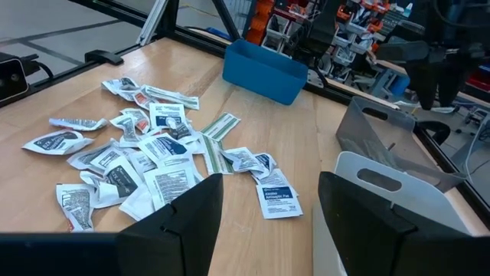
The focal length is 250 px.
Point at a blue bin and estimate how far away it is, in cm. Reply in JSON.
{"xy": [259, 70], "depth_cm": 52.3}
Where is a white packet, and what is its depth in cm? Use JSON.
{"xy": [63, 142], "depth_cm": 27.5}
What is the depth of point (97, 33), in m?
2.505
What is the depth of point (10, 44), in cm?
185.6
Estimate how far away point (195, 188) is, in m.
0.087
